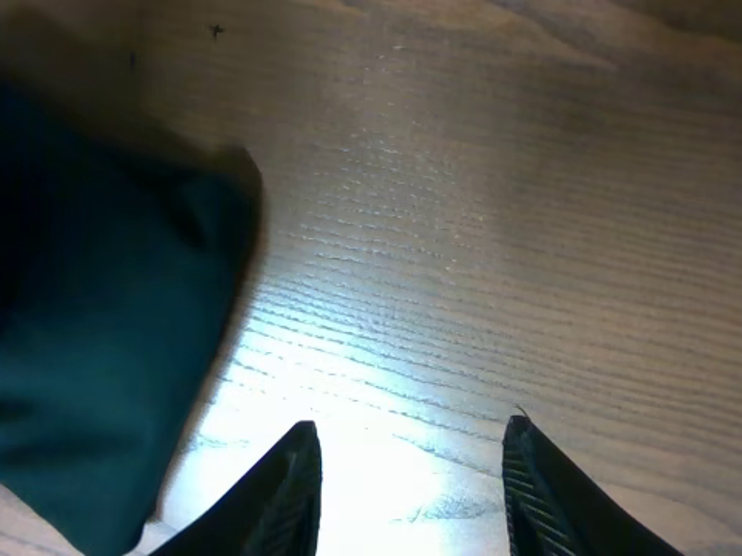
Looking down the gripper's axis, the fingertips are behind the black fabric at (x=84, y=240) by 11.9 centimetres.
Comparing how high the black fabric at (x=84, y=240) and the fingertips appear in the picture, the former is higher.
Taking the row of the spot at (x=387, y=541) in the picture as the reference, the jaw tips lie above it.
